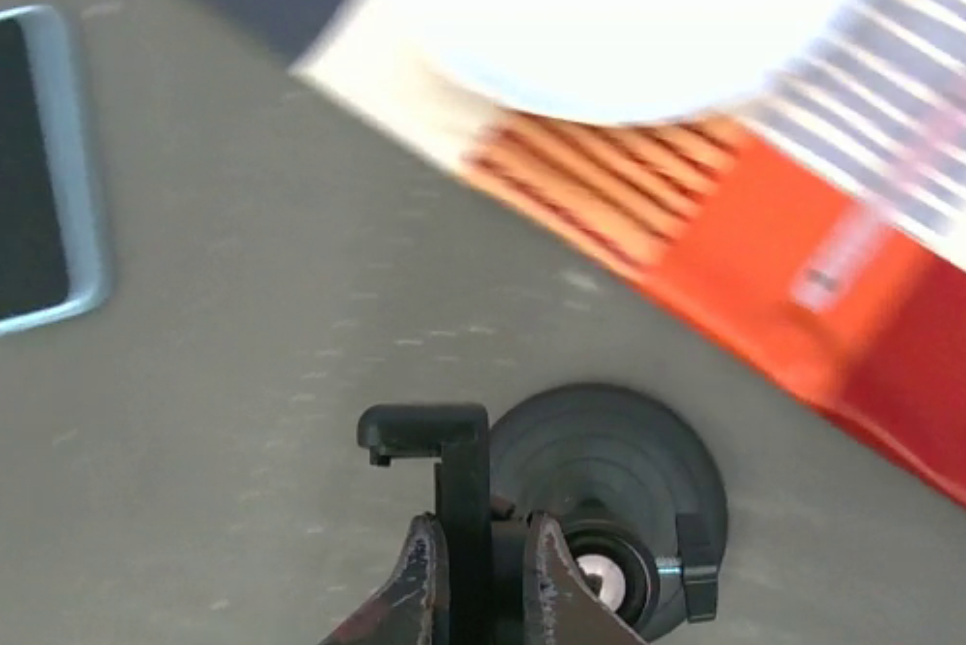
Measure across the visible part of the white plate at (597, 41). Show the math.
True size: about 15.5 cm
Edges: (419, 42), (814, 42)
Apparent size = 814 - 419 = 395 px
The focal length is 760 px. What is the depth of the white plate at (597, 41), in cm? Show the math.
Distance from the camera = focal length * true size / apparent size = 760 * 15.5 / 395 = 29.8 cm
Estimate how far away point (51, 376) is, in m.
0.36
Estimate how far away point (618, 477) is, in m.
0.32
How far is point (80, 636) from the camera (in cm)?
35.5
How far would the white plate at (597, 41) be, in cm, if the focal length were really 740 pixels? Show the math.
Distance from the camera = focal length * true size / apparent size = 740 * 15.5 / 395 = 29.0 cm
